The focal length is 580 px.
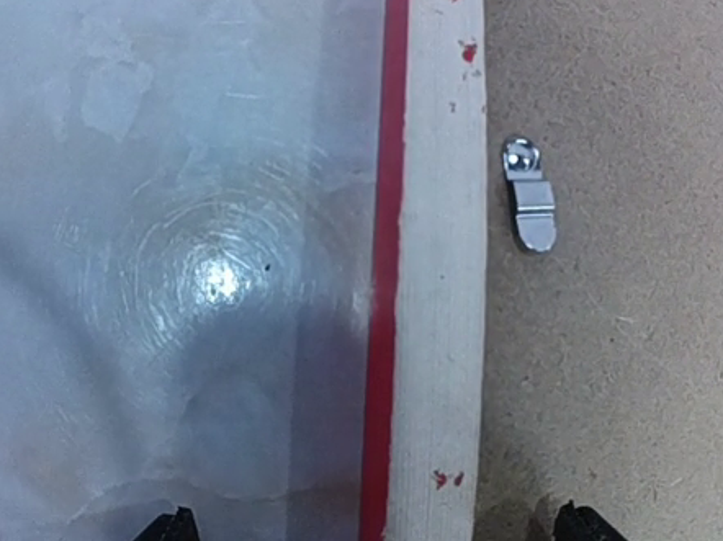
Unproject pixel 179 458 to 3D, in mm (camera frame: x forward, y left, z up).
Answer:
(101, 34, -35)

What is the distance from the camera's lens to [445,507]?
0.293 ft

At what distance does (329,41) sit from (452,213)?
0.049 m

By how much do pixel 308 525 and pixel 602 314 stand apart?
0.236ft

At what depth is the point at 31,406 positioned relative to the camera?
0.097 meters

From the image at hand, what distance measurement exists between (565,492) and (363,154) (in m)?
0.079

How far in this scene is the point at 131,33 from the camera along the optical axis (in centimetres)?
10.9

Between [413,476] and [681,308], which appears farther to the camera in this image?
[681,308]

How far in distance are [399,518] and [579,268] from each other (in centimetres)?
6.0

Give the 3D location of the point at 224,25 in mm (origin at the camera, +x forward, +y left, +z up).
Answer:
(113, 29, 52)

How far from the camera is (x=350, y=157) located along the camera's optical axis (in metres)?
0.114

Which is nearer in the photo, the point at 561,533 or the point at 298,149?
the point at 561,533

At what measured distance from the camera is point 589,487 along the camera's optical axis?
0.106 metres

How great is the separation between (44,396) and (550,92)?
0.395 ft

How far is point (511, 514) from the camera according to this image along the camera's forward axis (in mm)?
102

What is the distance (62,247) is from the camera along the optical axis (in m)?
0.101

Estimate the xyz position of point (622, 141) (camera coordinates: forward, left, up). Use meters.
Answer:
(0.117, -0.058, 0.029)

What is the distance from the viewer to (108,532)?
0.096m

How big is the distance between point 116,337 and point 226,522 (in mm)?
41

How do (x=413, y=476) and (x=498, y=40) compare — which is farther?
(x=498, y=40)

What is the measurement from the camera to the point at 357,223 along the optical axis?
0.113m
